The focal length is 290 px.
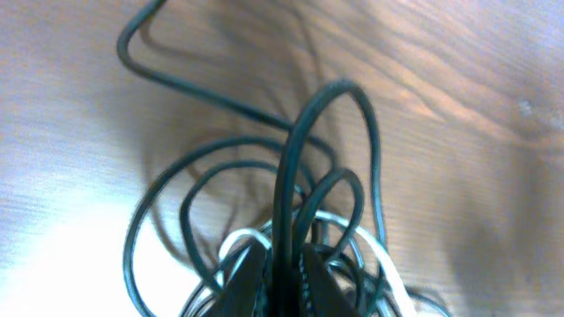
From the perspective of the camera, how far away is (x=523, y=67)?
287mm

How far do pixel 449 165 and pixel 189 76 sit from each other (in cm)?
22.5

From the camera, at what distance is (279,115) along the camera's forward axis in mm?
185

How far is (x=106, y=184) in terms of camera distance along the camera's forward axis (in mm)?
149

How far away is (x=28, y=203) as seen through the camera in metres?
0.137

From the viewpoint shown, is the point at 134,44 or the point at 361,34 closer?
the point at 134,44

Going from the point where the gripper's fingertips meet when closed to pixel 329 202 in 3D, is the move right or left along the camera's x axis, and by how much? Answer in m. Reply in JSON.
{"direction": "right", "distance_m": 0.033}

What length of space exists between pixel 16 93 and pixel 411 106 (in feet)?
0.815

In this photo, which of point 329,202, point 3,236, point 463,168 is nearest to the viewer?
point 3,236

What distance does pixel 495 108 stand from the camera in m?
0.272

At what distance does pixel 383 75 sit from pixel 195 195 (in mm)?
161

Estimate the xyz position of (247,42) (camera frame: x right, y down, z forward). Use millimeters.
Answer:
(-22, -71, 174)

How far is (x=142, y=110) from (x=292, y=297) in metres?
0.126

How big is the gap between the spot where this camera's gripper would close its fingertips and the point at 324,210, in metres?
0.108

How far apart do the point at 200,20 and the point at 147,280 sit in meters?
0.150

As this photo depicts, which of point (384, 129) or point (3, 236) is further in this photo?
point (384, 129)

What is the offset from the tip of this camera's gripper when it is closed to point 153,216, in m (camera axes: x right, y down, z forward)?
(-0.072, -0.002, 0.064)

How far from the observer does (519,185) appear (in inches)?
11.55

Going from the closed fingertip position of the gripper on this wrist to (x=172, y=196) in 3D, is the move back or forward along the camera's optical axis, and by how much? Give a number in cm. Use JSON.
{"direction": "forward", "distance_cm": 6.7}

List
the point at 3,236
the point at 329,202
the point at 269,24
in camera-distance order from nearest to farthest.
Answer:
the point at 3,236, the point at 269,24, the point at 329,202

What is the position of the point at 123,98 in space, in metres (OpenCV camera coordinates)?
(-0.085, -0.032, 0.151)

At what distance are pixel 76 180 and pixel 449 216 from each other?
279 mm

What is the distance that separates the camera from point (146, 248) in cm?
15.8

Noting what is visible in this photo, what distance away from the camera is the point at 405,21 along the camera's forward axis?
22.3cm

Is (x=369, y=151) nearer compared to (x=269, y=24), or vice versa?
(x=269, y=24)

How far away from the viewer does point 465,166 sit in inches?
10.19

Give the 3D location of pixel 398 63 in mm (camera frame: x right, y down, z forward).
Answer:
(89, -74, 222)
